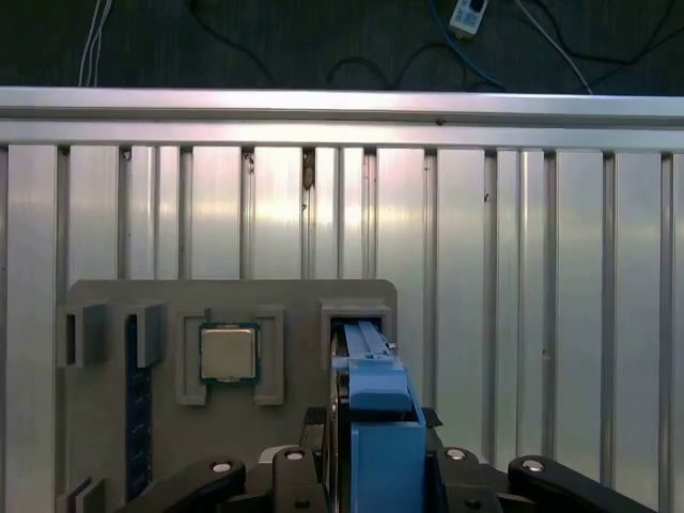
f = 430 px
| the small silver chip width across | 33 mm. |
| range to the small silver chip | 254 mm. |
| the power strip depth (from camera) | 1111 mm. |
